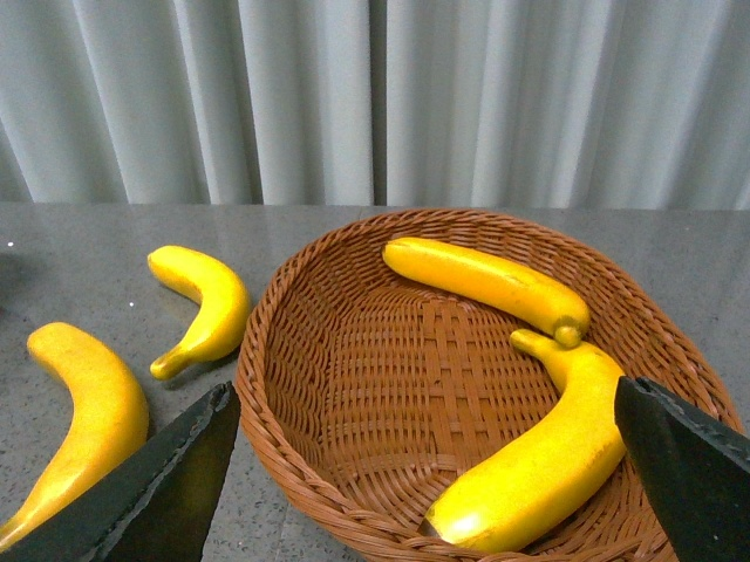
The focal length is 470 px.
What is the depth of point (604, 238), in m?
0.55
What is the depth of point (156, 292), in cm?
44.0
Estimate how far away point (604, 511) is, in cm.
22.4
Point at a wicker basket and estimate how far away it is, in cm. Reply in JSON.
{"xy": [381, 381], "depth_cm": 32.1}
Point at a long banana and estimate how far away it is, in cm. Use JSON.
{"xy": [519, 492], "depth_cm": 20.4}
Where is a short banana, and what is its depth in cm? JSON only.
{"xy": [485, 278], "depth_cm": 37.3}
